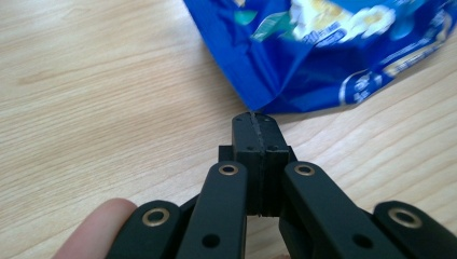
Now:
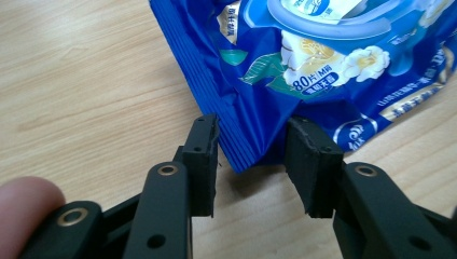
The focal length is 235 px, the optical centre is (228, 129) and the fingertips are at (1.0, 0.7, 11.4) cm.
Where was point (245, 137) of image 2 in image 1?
[260, 81]
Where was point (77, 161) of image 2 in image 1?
[83, 112]
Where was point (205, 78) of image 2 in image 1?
[218, 28]
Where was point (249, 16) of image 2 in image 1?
out of view
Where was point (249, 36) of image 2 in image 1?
out of view
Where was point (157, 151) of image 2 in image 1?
[167, 103]
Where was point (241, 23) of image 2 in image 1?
out of view
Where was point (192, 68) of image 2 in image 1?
[205, 19]
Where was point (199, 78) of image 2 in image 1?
[213, 28]
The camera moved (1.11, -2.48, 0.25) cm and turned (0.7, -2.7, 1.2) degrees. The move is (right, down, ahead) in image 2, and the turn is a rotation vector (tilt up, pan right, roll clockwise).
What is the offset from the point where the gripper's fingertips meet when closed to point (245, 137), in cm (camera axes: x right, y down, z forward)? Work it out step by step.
Match in image 1: (260, 81)
Lens distortion: small
With the camera's turn undone = (260, 81) rotated by (-0.7, 2.7, -1.2) degrees = (270, 83)
Parallax in y = 83 - 137 = -54 px
Pixels from centre = 83 - 129 = -46 px
Depth = (focal length · move down - pixels from centre · move ahead) / parallax = (235 · (-2.48) - (-46) · 0.25) / (-54) = (-582.8 - (-11.5)) / (-54) = -571.3 / (-54) = 10.6 cm
Right of the camera = (x - centre x) · depth / focal length = (245 - 228) · 10.6 / 235 = 0.8 cm
Down from the camera = (y - centre y) · depth / focal length = (137 - 129) · 10.6 / 235 = 0.4 cm
Offset = (right, down, depth) - fingertips = (0.8, 0.4, 10.6) - (1.0, 0.7, 11.4) = (-0.2, -0.3, -0.8) cm
Would closing now pinch that exact spot? yes
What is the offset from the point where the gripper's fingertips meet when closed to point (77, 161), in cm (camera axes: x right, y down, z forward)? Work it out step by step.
Match in image 1: (83, 112)
Lens distortion: small
With the camera's turn undone = (83, 112) rotated by (-0.7, 2.7, -1.2) degrees = (98, 118)
Parallax in y = 118 - 161 = -43 px
Pixels from centre = 118 - 129 = -11 px
Depth = (focal length · move down - pixels from centre · move ahead) / parallax = (235 · (-2.48) - (-11) · 0.25) / (-43) = (-582.8 - (-2.75)) / (-43) = -580.05 / (-43) = 13.5 cm
Right of the camera = (x - centre x) · depth / focal length = (77 - 228) · 13.5 / 235 = -8.7 cm
Down from the camera = (y - centre y) · depth / focal length = (161 - 129) · 13.5 / 235 = 1.8 cm
Offset = (right, down, depth) - fingertips = (-8.7, 1.8, 13.5) - (1.0, 0.7, 11.4) = (-9.7, 1.1, 2.1) cm
Would closing now pinch that exact spot? no
